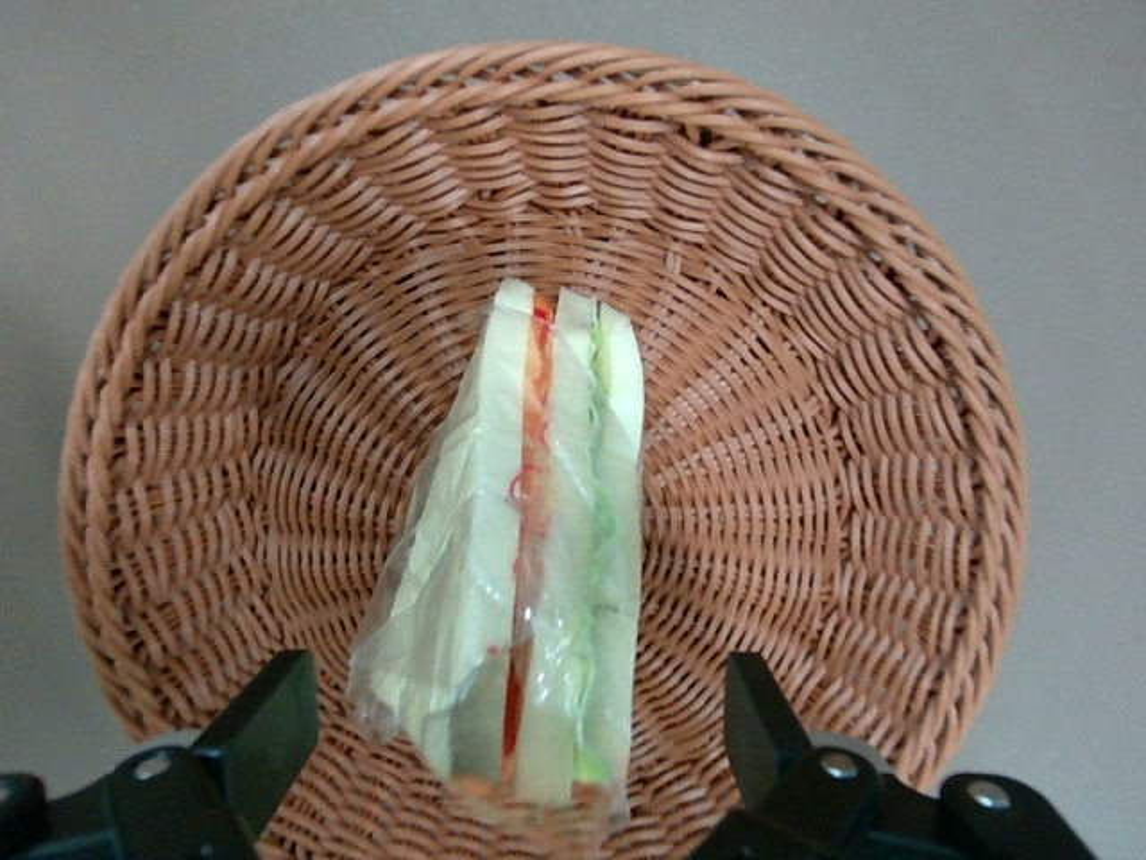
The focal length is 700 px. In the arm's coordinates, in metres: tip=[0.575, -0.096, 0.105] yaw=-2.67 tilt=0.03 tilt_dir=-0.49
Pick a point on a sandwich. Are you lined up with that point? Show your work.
Sandwich: at (529, 556)
Where the gripper would land: (526, 661)
Error right in the image ≈ 0.002 m
Error up in the image ≈ 0.025 m
Image right, in the arm's axes = (cos(yaw), sin(yaw)) = (cos(-2.67), sin(-2.67)) = (-0.891, -0.454)
Image up, in the arm's axes = (-sin(yaw), cos(yaw)) = (0.454, -0.891)
Move = error right * image right + error up * image up = 0.002 * (-0.891, -0.454) + 0.025 * (0.454, -0.891) = (0.010, -0.023) m
New position = tip + move = (0.575, -0.096) + (0.010, -0.023) = (0.585, -0.119) m
Distance to move = sqrt(0.010^2 + (-0.023)^2) = 0.025 m
Lined up (within 0.02 m)? 0.025 >= 0.02, so no
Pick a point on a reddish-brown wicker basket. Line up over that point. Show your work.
Reddish-brown wicker basket: at (842, 359)
Where the gripper would land: (526, 661)
Error right in the image ≈ 0.101 m
Error up in the image ≈ 0.068 m
Image right, in the arm's axes = (cos(yaw), sin(yaw)) = (cos(-2.67), sin(-2.67)) = (-0.891, -0.454)
Image up, in the arm's axes = (-sin(yaw), cos(yaw)) = (0.454, -0.891)
Move = error right * image right + error up * image up = 0.101 * (-0.891, -0.454) + 0.068 * (0.454, -0.891) = (-0.059, -0.106) m
New position = tip + move = (0.575, -0.096) + (-0.059, -0.106) = (0.516, -0.202) m
Distance to move = sqrt((-0.059)^2 + (-0.106)^2) = 0.121 m
Lined up to begin with (within 0.02 m)? 0.121 >= 0.02, so no
